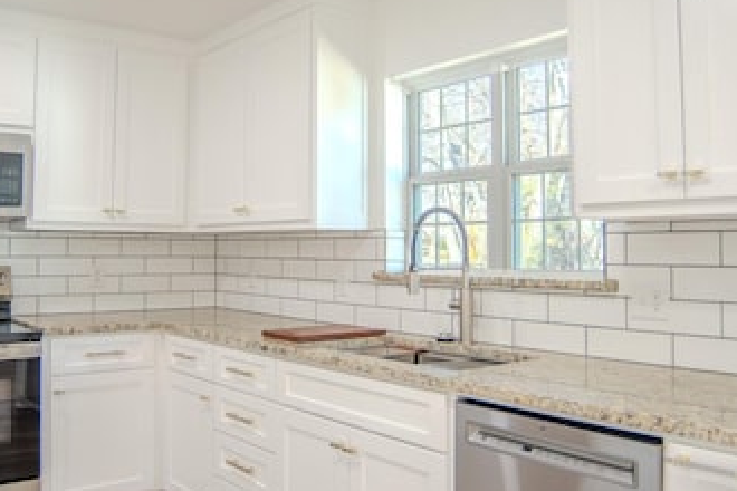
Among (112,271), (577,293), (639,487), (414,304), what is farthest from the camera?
(112,271)

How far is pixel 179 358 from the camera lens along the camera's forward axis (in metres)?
3.28

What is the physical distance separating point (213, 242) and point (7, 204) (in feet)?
4.32

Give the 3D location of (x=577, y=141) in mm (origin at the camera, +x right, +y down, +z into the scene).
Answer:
(598, -300, 2118)

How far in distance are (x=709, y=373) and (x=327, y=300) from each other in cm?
181

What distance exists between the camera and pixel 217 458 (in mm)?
2997

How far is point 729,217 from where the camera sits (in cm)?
197

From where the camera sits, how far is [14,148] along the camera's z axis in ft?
10.8

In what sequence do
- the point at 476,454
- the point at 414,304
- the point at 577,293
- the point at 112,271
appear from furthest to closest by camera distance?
the point at 112,271, the point at 414,304, the point at 577,293, the point at 476,454

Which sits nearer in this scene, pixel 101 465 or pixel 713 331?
pixel 713 331

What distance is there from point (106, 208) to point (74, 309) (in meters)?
0.60

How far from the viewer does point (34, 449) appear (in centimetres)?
305

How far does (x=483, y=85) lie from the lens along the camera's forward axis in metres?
2.99

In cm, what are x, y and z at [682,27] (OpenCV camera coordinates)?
(80, -56, 189)

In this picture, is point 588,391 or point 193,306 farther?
point 193,306

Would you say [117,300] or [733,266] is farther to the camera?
[117,300]

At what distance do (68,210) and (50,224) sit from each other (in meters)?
0.11

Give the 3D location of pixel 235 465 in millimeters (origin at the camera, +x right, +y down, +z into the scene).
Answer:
(-534, 875, 2891)

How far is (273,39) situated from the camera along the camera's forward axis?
3.27m

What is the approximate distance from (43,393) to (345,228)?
1.49 metres

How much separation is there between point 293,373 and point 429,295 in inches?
27.3

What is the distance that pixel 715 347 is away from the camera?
6.98 ft

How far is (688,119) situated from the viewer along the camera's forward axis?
188 centimetres
